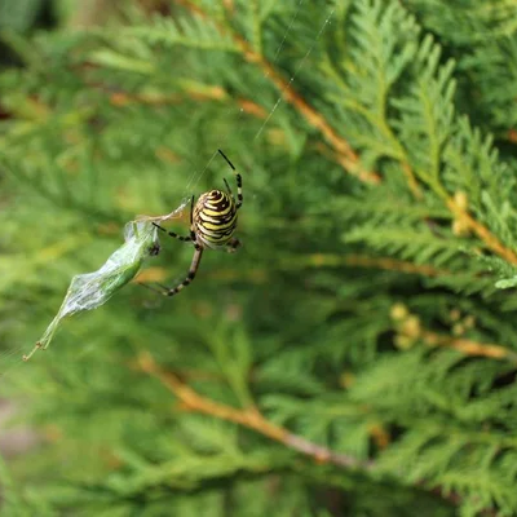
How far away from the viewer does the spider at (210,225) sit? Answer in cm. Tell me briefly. Seen from the camera, the spider at (210,225) lies at a depth of 28.0 cm.
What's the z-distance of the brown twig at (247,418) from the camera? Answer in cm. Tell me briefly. Relative to the camera, the brown twig at (247,418) sits at a depth of 38.8 cm.
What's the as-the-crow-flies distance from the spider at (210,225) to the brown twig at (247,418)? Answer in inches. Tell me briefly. The straight-line distance between the spider at (210,225) and the brown twig at (247,418) is 4.9 in.
